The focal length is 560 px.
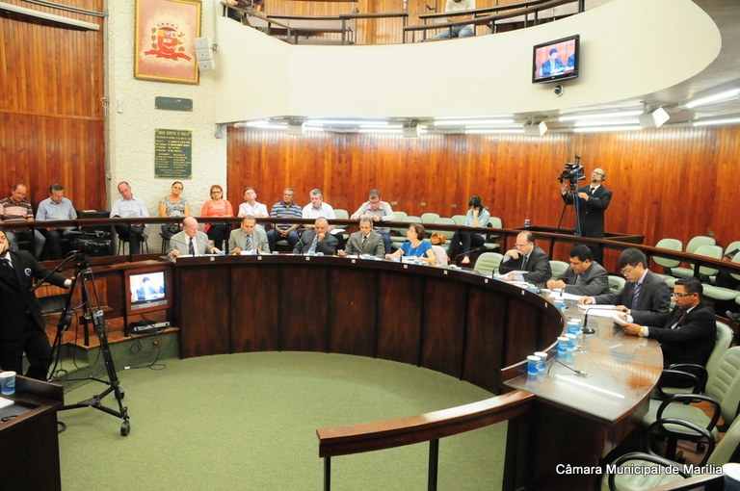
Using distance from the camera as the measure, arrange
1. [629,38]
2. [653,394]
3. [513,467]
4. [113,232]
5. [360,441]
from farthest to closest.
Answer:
[113,232]
[629,38]
[653,394]
[513,467]
[360,441]

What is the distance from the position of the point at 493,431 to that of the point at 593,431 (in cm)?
209

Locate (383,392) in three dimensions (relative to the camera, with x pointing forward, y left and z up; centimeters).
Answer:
(542, -13, -143)

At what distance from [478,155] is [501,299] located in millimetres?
5935

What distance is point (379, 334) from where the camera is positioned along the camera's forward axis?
647 cm

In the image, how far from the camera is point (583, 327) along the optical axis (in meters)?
3.97

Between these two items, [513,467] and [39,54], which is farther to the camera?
[39,54]

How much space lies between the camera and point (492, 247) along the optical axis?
862cm

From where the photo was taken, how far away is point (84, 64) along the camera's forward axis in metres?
8.76

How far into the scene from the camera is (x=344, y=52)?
27.6 feet

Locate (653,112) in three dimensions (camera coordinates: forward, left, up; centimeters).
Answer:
(669, -340, 160)

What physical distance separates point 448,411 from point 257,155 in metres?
9.23

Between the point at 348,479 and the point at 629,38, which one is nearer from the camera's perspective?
the point at 348,479

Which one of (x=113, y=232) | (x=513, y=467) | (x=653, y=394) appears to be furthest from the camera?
(x=113, y=232)

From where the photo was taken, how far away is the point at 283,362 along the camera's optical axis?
246 inches

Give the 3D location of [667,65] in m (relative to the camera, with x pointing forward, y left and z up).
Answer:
(5.43, -2.89, 1.75)

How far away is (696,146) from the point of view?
8648 millimetres

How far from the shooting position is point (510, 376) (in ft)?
9.64

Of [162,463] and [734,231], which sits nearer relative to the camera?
[162,463]

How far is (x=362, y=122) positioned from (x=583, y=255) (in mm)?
5255

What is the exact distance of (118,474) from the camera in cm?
378

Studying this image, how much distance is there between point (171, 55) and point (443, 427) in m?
8.27

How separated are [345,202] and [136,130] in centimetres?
422
